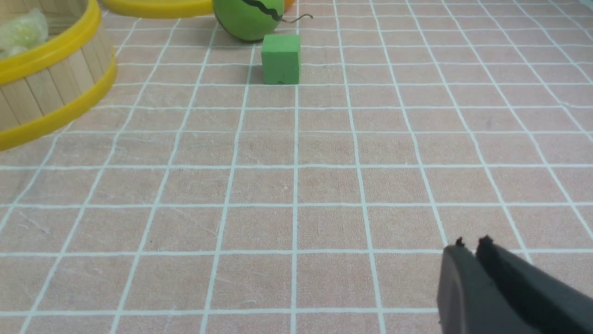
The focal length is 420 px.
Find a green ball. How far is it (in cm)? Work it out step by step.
Position in the image: (247, 18)
Opposite edges: (218, 21), (280, 21)
Size in the image = 280 - 218 = 62 px
Real size ~ 6.5 cm
Depth = focal length * real size / size in the image = 420 * 6.5 / 62 = 44.0 cm
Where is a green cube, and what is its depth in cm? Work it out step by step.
Position in the image: (280, 59)
Opposite edges: (280, 34), (280, 84)
Size in the image = 84 - 34 = 50 px
Real size ~ 4.6 cm
Depth = focal length * real size / size in the image = 420 * 4.6 / 50 = 38.6 cm
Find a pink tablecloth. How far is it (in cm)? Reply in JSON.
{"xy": [324, 185], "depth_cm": 30.5}
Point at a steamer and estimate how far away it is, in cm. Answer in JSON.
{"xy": [51, 87], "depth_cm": 33.5}
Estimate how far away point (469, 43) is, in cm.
46.4
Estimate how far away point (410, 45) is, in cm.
46.2
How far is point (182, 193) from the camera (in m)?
0.299
